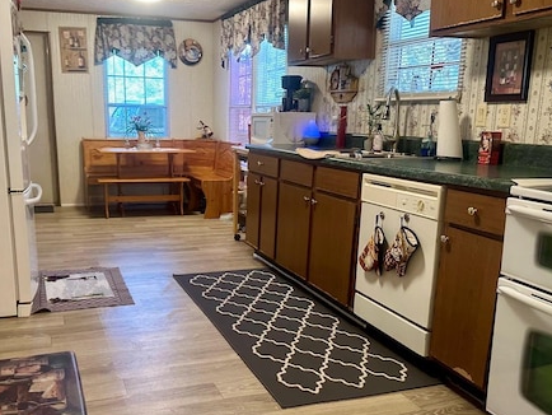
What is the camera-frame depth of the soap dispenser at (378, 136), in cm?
358.0
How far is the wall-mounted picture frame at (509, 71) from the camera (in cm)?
275.8
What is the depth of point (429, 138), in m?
3.248
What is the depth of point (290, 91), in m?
4.688
